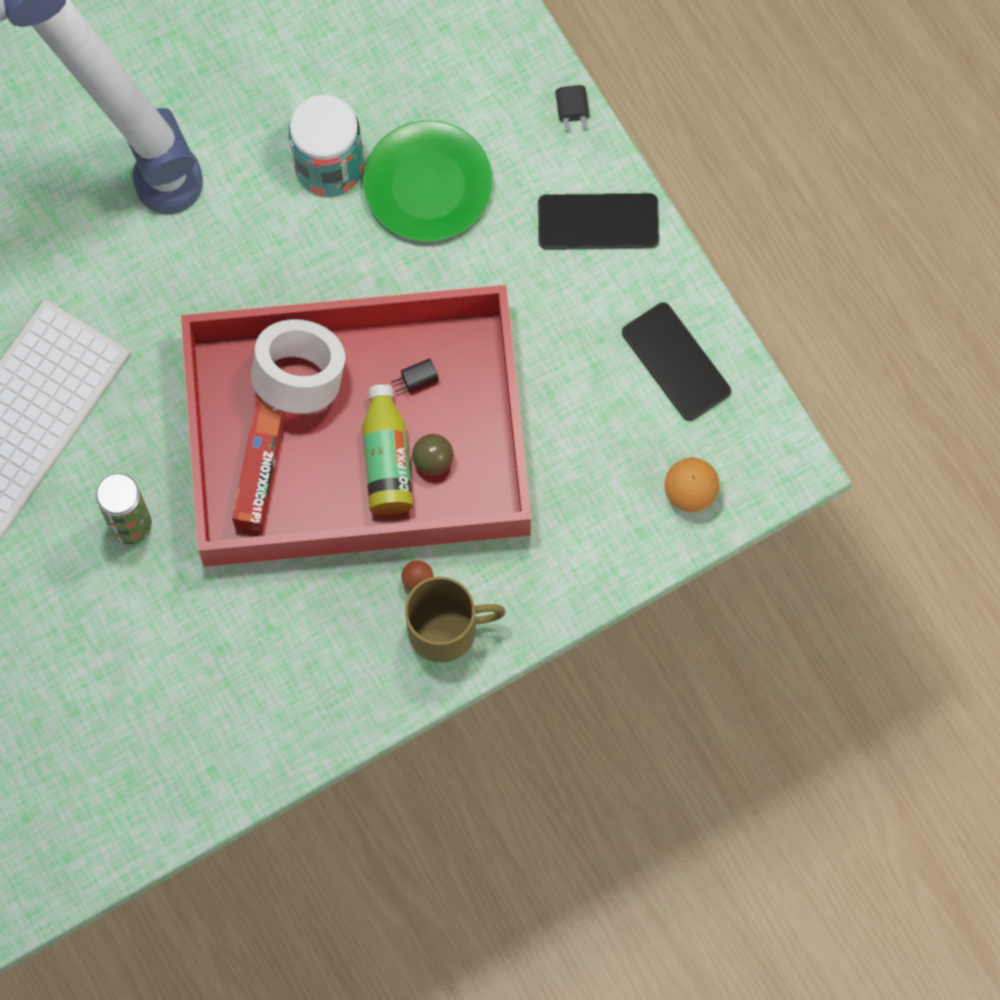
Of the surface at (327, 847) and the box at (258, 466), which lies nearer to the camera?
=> the box at (258, 466)
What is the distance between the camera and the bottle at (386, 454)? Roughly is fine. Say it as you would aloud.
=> three hundred seventy-five centimetres
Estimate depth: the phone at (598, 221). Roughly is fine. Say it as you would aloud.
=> three hundred eighty-nine centimetres
